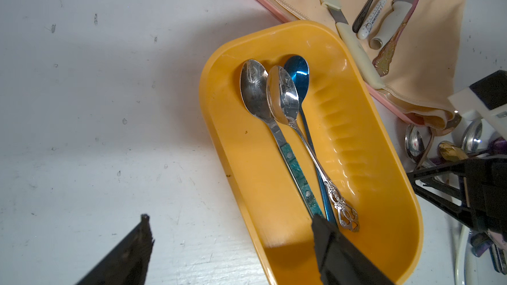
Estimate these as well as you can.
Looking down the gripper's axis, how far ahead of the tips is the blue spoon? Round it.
Around 16 cm.
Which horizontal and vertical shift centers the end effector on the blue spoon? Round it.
7 cm to the right / 4 cm up.
